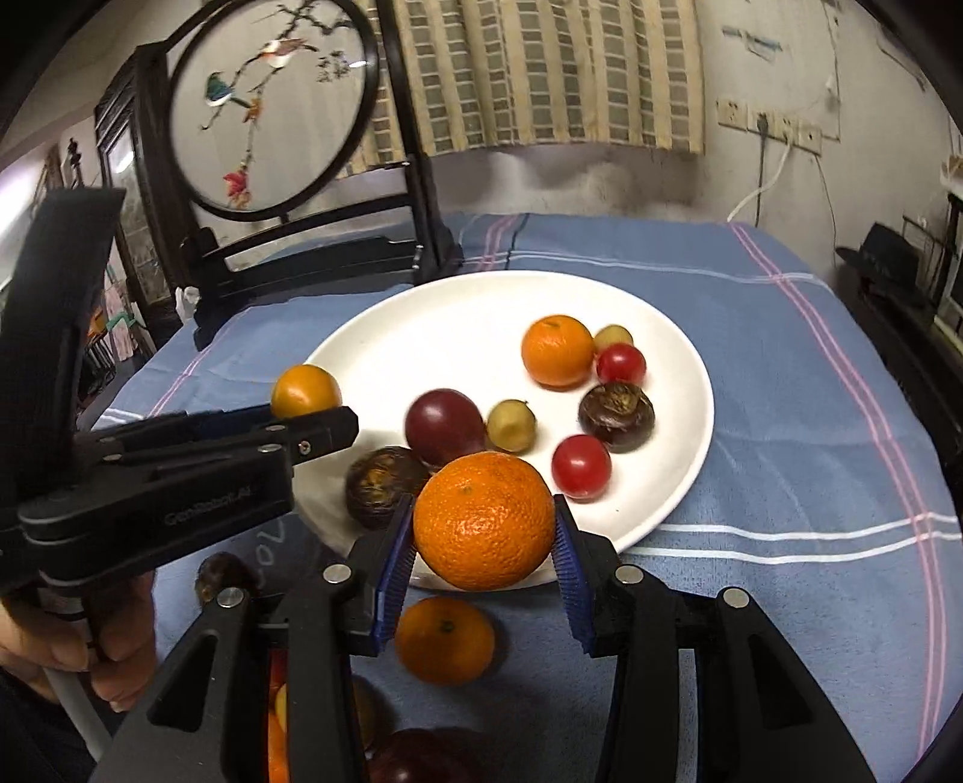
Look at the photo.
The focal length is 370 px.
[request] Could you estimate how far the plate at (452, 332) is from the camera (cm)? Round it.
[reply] 28 cm
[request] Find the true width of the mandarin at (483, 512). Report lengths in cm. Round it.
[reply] 4 cm
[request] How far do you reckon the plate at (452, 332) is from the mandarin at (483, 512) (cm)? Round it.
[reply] 21 cm
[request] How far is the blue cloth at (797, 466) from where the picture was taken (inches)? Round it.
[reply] 6 in
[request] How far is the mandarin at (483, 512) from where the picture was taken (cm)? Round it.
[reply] 9 cm
